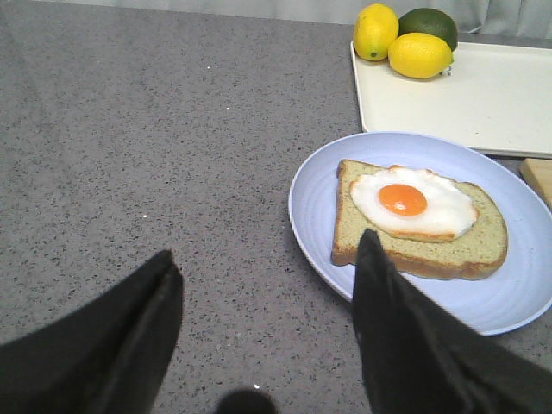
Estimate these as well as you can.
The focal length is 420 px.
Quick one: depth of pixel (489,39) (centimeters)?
70.2
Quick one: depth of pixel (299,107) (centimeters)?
52.5
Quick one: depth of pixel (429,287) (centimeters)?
34.0
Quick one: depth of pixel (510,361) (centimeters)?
7.0
